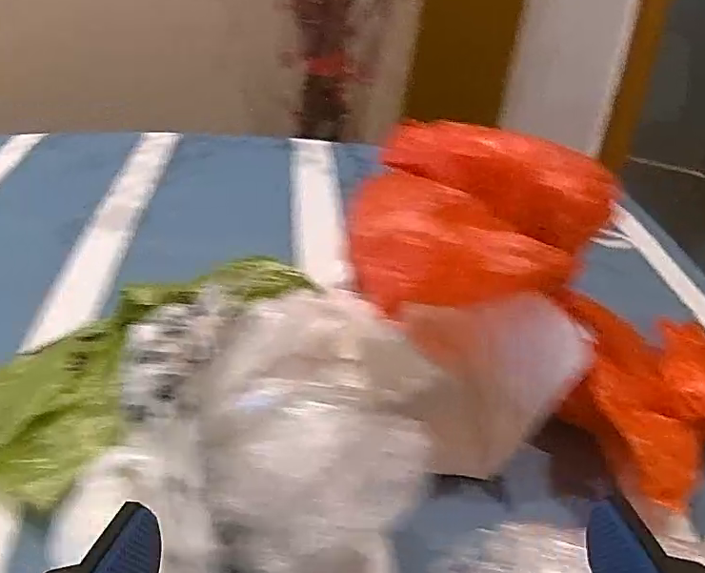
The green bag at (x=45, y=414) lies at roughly 0.189 m from the camera.
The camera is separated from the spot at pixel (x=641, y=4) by 0.804 m.
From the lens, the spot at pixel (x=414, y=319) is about 0.188 m away.
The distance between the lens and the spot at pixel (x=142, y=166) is 0.422 m.
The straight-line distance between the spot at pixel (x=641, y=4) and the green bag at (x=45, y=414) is 0.991 m.
